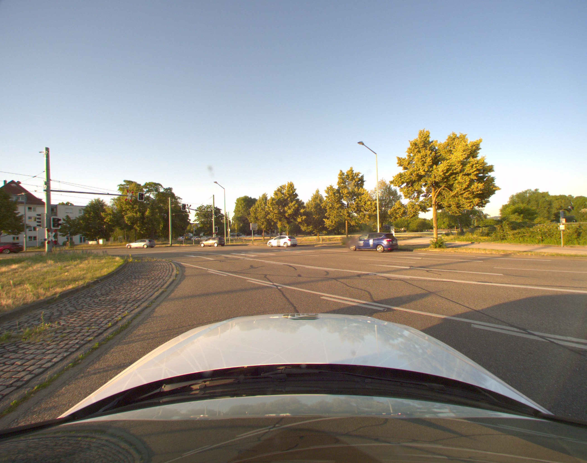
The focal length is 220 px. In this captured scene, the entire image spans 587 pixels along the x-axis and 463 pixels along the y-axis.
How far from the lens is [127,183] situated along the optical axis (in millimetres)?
44754

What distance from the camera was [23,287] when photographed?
18.8 ft

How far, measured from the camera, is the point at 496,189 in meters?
17.4

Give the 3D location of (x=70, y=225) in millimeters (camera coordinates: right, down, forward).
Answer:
(-39489, -830, 38229)

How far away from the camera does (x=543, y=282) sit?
6426mm

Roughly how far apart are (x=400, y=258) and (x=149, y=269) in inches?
516

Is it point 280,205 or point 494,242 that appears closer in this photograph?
point 494,242

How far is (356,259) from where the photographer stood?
12654 millimetres

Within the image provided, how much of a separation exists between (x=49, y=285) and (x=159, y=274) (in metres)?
2.74

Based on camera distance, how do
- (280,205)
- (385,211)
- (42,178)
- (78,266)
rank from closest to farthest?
(78,266) < (42,178) < (385,211) < (280,205)

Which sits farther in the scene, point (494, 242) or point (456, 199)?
point (494, 242)

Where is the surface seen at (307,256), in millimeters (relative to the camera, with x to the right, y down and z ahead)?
(696, 1759, 15037)

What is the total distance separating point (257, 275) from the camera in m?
8.24

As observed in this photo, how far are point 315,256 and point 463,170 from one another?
1254 centimetres

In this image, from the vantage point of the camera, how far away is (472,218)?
40.4 metres

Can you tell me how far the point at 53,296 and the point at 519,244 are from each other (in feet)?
93.6

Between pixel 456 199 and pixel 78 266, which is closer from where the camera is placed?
pixel 78 266

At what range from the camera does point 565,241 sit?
63.7 ft

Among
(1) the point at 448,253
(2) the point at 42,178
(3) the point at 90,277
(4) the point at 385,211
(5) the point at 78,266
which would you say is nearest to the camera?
(3) the point at 90,277

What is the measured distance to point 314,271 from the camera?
29.3 ft

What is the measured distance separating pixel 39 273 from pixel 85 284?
444cm

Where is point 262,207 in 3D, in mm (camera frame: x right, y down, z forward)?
(-7108, -4584, 44815)

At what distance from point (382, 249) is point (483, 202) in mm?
10325
